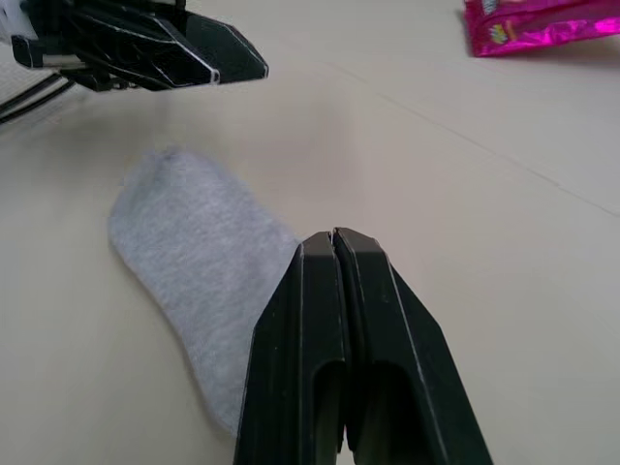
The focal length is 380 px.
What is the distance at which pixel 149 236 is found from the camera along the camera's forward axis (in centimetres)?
18.9

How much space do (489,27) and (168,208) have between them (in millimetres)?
423

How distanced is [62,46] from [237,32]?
0.249 feet

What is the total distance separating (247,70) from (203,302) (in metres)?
0.105

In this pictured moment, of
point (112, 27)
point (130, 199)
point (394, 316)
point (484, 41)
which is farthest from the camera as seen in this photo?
point (484, 41)

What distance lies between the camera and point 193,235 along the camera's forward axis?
7.22 inches

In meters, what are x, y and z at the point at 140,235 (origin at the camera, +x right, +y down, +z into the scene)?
(-0.085, 0.002, 0.191)

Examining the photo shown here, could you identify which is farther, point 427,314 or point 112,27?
point 112,27

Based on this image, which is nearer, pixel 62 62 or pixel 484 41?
pixel 62 62

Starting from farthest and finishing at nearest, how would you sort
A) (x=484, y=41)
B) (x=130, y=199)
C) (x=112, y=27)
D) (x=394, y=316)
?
1. (x=484, y=41)
2. (x=130, y=199)
3. (x=112, y=27)
4. (x=394, y=316)

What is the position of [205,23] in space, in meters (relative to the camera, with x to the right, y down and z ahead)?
(-0.049, -0.097, 0.177)

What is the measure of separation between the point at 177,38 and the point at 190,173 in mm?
71

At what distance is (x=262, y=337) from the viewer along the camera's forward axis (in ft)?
0.205

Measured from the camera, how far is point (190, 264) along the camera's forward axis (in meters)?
0.176

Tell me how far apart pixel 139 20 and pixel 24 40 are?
0.049 metres

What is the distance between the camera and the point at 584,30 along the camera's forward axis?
1.273 ft

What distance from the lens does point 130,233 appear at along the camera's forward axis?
193 millimetres

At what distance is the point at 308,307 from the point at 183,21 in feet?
0.559

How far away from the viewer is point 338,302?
6.5cm

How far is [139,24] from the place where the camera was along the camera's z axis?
14.6cm

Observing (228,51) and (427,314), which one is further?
(228,51)

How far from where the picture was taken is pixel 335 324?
0.200 feet

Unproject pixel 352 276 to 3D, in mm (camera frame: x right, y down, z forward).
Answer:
(7, 8, 69)
